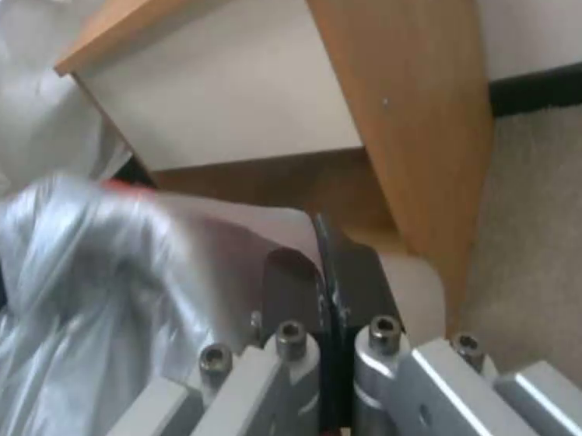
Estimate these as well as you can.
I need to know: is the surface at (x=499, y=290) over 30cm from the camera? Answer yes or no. Yes.
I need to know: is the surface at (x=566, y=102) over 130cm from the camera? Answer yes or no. No.
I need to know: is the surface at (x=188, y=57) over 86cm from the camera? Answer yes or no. No.
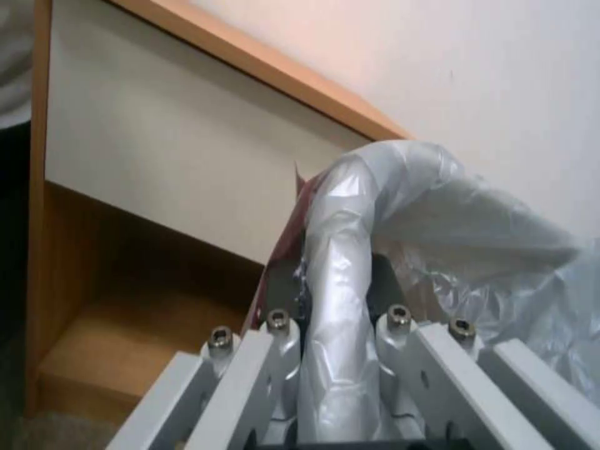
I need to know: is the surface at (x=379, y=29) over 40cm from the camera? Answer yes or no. Yes.
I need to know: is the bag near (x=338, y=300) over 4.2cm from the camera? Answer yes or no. Yes.
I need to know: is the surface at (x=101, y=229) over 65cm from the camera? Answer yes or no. No.
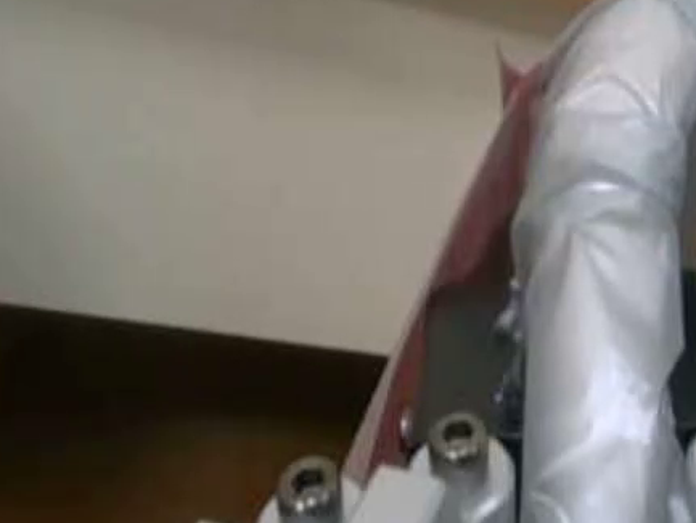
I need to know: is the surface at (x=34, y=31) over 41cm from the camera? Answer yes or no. No.
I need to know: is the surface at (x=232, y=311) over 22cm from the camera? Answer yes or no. Yes.
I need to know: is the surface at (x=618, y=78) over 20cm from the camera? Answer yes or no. No.
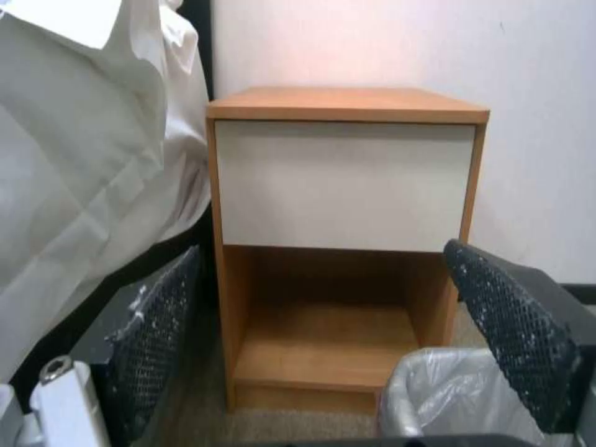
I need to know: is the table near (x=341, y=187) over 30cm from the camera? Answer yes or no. Yes.
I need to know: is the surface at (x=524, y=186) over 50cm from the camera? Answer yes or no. Yes.
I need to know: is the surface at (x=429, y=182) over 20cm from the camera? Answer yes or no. Yes.
